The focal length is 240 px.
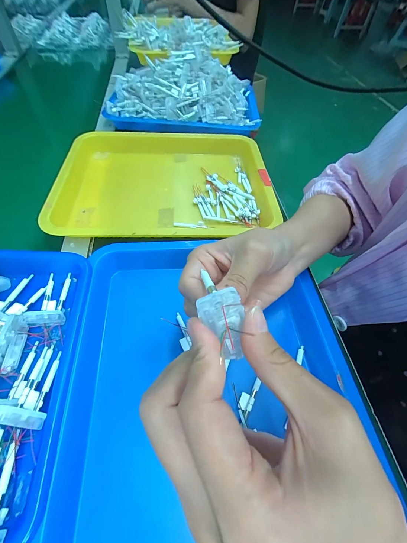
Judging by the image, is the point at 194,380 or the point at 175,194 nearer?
the point at 194,380

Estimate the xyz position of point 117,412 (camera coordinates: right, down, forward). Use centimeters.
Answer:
(-9.4, 15.3, 25.6)

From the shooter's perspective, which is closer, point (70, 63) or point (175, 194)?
point (175, 194)

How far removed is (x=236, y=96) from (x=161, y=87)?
159 mm

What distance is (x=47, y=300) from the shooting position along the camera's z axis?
9.89 inches

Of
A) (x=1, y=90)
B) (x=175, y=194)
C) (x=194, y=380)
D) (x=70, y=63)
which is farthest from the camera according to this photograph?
(x=70, y=63)

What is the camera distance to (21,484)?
177mm

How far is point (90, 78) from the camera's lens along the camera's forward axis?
86.5 centimetres

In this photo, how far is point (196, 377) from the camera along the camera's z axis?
0.092 m

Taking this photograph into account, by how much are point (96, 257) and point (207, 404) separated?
247 millimetres

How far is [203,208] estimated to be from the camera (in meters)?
0.380

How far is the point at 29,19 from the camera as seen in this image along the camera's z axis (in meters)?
0.864

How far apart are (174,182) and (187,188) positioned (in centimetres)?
3.1

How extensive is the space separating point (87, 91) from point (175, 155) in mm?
717

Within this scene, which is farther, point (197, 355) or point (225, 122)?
point (225, 122)

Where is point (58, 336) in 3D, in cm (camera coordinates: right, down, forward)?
(-14.9, 6.7, 24.0)

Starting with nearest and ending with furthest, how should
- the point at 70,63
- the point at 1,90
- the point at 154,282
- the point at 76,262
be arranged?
1. the point at 76,262
2. the point at 154,282
3. the point at 1,90
4. the point at 70,63

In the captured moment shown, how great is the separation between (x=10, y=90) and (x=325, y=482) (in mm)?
1090

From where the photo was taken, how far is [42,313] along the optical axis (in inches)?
9.21

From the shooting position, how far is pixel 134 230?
0.306 metres

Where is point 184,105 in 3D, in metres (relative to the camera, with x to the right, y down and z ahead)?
(-0.040, -0.336, 0.484)

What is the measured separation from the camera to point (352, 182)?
0.284m

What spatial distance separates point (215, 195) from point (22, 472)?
1.285 ft
